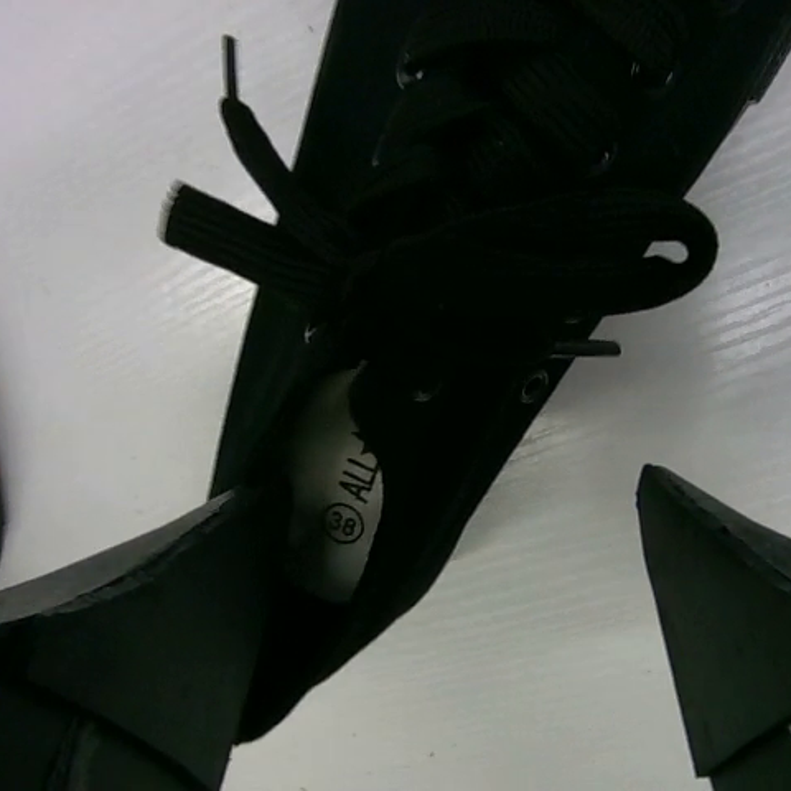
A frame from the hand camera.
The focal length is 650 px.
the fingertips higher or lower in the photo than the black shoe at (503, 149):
Lower
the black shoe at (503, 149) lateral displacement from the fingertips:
Right: 0.8 centimeters
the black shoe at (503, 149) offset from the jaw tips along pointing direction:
1.7 centimeters
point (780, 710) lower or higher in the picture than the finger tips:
Lower
